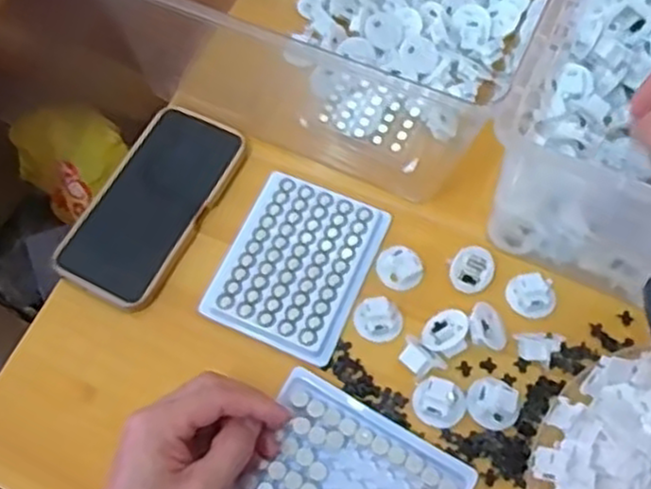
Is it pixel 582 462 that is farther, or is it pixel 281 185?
pixel 281 185

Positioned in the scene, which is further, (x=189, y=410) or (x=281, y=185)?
(x=281, y=185)

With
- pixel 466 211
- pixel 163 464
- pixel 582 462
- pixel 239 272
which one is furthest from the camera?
pixel 466 211

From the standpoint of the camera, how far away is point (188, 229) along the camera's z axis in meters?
0.524

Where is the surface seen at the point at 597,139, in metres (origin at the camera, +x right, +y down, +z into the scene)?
(0.186, -0.073, 0.533)

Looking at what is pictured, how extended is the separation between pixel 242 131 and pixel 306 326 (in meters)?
0.165

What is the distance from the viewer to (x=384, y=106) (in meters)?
0.568

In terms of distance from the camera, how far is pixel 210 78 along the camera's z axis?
570mm

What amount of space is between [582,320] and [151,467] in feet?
1.004

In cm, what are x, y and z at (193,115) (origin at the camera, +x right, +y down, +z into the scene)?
(-10.3, -9.9, 55.4)

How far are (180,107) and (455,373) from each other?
11.14 inches

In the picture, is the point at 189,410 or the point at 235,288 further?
the point at 235,288

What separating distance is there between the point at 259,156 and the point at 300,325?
14.2 centimetres

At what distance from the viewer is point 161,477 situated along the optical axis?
0.382 m

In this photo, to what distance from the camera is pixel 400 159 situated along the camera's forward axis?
1.839 ft

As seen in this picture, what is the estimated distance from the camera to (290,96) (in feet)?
1.867

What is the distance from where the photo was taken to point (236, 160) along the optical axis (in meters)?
0.553

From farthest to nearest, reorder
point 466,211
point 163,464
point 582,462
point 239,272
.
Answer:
point 466,211, point 239,272, point 582,462, point 163,464

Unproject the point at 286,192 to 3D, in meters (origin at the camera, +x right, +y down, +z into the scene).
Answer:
(-0.030, -0.038, 0.538)

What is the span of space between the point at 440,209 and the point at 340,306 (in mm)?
116

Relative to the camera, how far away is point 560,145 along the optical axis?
0.524 metres

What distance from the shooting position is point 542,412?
0.490 meters

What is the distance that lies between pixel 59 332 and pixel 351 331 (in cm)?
19.8
